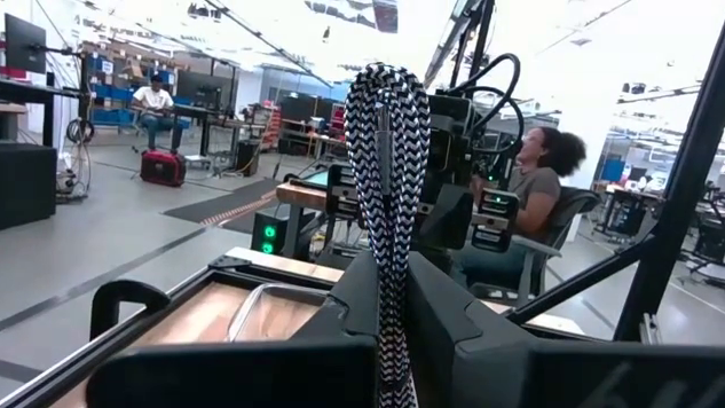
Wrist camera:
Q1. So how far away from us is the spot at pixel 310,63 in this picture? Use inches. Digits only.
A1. 214.0

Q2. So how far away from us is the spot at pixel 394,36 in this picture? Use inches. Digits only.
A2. 204.7

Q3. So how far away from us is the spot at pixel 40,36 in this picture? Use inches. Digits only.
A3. 134.5

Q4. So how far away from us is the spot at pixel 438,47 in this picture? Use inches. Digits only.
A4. 200.3

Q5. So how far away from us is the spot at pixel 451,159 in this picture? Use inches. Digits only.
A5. 14.3

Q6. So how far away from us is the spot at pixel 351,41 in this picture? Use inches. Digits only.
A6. 208.2

